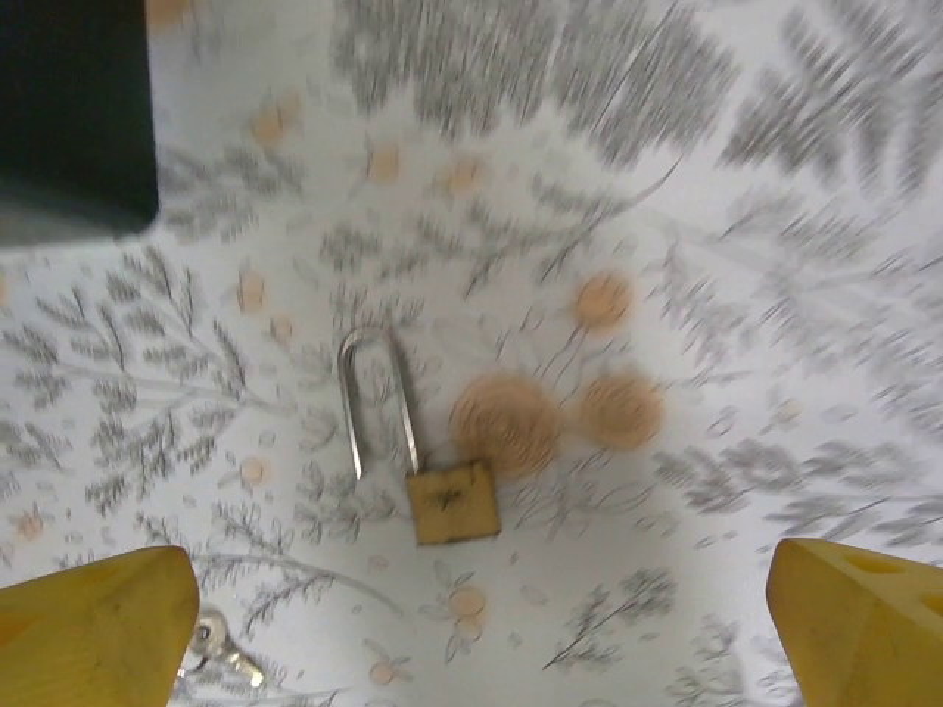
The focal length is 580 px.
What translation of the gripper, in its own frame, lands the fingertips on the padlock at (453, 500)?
left: 0.8 centimetres, down: 5.7 centimetres, forward: 8.8 centimetres
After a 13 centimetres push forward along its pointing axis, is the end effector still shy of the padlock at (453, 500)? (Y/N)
N
